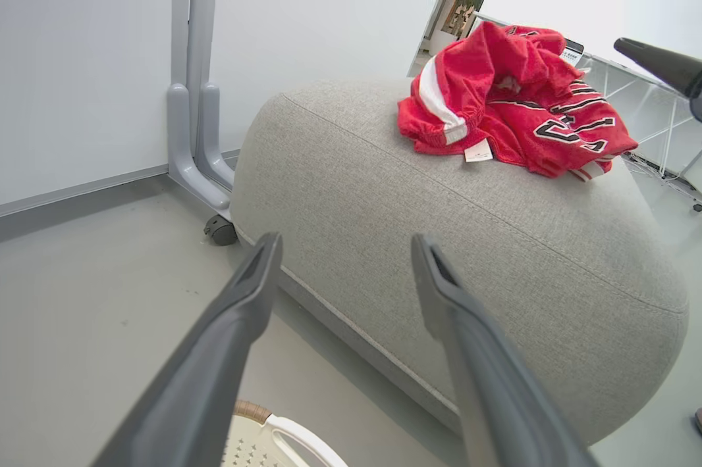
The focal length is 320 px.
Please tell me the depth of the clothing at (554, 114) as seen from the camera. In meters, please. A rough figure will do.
Roughly 0.34 m.
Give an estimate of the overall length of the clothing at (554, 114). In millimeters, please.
211 mm end to end.
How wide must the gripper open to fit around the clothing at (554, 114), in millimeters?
About 149 mm, judging by the image.
